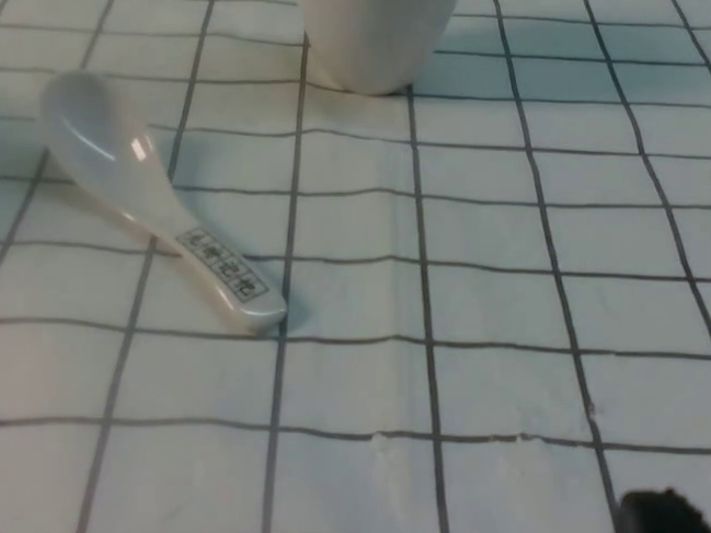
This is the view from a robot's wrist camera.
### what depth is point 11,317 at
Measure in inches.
That's 12.7 in.

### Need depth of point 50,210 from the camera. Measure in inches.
Somewhere near 14.4 in.

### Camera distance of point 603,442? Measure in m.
Roughly 0.292 m.

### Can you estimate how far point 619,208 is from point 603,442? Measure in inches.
Straight line: 4.8 in.

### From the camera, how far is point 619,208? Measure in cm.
I'd say 38.3 cm.

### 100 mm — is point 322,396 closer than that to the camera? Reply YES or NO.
NO

